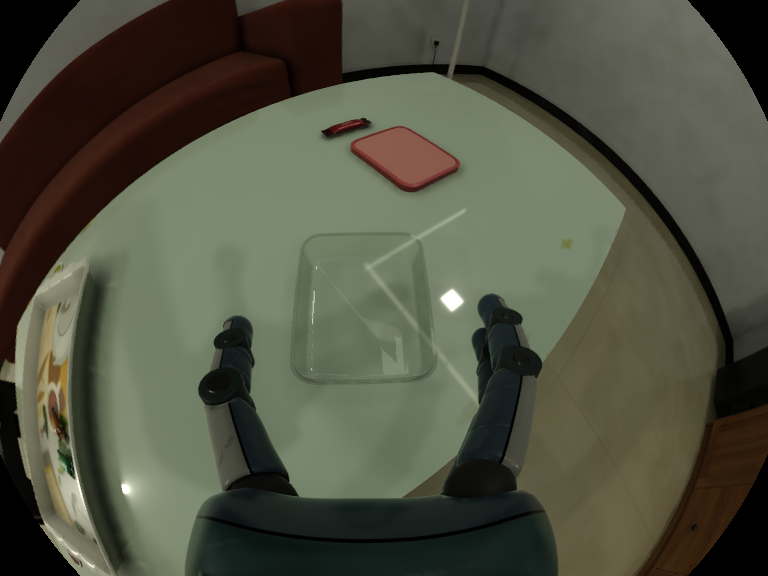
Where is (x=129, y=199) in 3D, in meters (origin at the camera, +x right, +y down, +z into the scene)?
(-0.379, -0.132, 0.220)

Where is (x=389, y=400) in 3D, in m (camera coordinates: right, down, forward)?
(0.004, 0.072, 0.150)

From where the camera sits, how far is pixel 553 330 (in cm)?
17.8

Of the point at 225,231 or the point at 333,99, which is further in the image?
the point at 333,99

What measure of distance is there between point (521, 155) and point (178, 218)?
44.6 cm

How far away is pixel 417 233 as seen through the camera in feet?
0.685

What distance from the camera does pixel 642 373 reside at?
0.565m

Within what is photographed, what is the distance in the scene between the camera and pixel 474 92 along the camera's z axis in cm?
39.6

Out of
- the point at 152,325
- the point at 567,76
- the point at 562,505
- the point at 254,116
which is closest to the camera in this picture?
the point at 152,325

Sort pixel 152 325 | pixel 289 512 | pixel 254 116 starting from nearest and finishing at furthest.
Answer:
pixel 289 512 → pixel 152 325 → pixel 254 116

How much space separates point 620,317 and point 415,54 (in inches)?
80.44

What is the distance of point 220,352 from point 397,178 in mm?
210

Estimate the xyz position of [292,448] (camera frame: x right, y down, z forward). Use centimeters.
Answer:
(-5.8, 10.3, 13.1)

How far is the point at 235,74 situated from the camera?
39.7cm

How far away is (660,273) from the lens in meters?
0.804

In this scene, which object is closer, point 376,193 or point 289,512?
point 289,512

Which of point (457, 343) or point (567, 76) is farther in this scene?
point (567, 76)

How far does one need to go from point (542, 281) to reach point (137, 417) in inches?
14.85

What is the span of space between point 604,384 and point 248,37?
70.70 inches

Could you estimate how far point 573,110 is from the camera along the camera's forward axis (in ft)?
4.222

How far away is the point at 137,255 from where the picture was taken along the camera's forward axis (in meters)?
0.182

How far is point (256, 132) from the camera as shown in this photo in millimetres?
276

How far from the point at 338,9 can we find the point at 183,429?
0.904 metres
